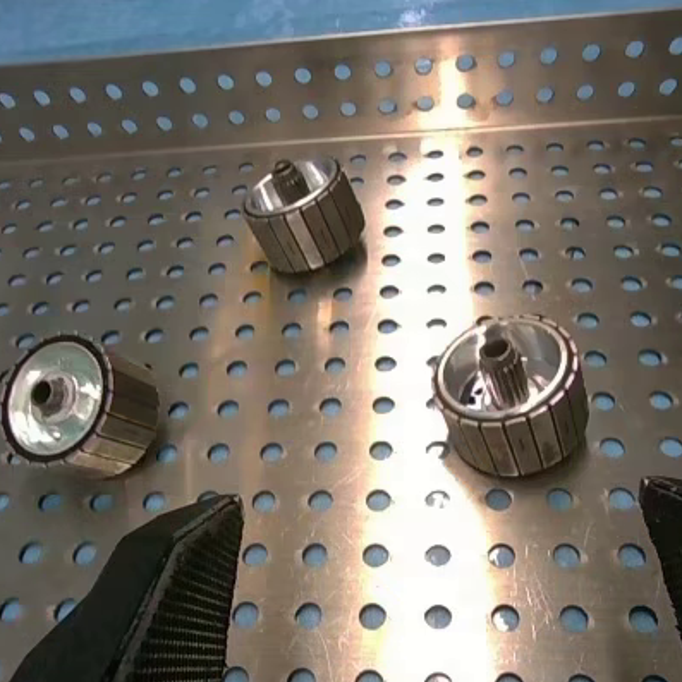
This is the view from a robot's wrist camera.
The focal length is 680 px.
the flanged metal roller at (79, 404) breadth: 43 mm.
